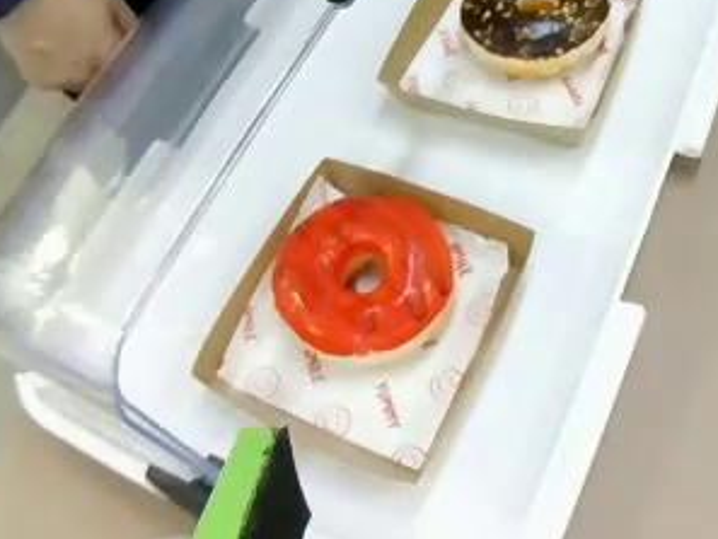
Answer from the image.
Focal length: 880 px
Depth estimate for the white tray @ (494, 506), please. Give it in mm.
410mm.
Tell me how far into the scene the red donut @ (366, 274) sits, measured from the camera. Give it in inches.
18.5in.
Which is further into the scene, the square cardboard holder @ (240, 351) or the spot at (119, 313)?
The square cardboard holder @ (240, 351).
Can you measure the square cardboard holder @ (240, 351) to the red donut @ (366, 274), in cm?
7.9cm.
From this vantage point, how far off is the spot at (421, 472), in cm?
41.4cm.
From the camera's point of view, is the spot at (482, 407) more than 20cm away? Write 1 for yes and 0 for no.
1
